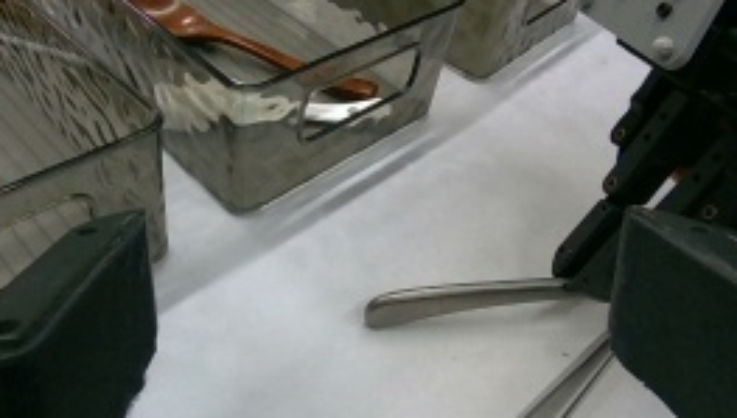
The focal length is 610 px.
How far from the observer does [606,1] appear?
0.681ft

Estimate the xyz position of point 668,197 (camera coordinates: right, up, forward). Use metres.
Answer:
(0.116, 0.004, 0.241)

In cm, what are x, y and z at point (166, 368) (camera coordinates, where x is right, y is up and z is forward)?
(-7.9, -6.2, 23.4)

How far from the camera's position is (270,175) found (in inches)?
11.36

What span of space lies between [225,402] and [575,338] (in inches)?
6.14

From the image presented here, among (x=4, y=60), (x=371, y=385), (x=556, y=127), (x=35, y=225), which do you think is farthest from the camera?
(x=556, y=127)

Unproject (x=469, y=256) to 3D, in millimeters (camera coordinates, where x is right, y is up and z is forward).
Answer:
(49, -23, 302)

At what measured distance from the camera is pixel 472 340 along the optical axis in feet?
0.880

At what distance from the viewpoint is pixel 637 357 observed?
0.303ft

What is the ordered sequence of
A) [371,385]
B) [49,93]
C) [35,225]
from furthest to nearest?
[49,93] > [35,225] > [371,385]

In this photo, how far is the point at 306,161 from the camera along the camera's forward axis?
0.303 metres

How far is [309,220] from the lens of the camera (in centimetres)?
30.0

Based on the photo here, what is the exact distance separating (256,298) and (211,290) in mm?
20

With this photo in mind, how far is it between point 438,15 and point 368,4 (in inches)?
3.16

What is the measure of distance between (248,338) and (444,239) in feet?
0.364

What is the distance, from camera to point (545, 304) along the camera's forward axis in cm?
28.9

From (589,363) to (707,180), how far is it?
0.092 m

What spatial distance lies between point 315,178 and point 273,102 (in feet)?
0.239

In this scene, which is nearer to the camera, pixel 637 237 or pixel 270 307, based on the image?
pixel 637 237

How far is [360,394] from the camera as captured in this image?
241 mm

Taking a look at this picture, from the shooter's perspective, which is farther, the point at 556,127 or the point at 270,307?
the point at 556,127

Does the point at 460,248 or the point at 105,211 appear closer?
the point at 105,211

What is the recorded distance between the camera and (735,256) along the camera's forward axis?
0.263ft
